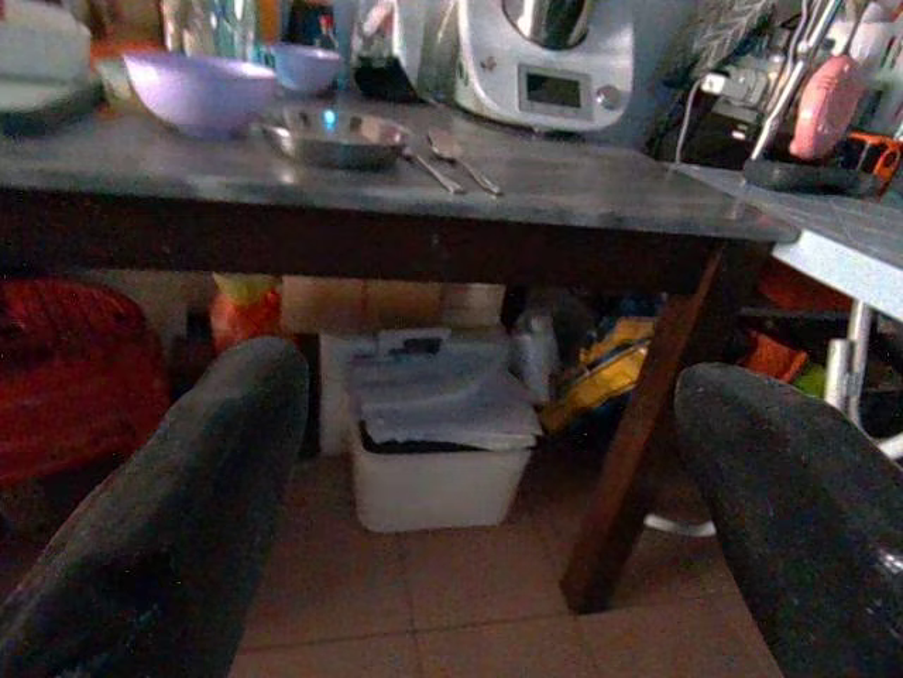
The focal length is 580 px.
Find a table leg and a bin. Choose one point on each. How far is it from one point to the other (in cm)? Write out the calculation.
Table leg: pixel (644, 438), depth ≈ 78.6 cm
Bin: pixel (438, 459), depth ≈ 101.8 cm
Gap in the image plane ≈ 29.9 cm
Depth gap = 101.8 - 78.6 = 23.2 cm
Distance = sqrt(gap in the image plane^2 + depth gap^2) = sqrt(29.9^2 + 23.2^2) = 37.8 cm
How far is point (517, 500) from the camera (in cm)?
121.6
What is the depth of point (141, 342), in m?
0.748
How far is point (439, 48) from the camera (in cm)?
106.1
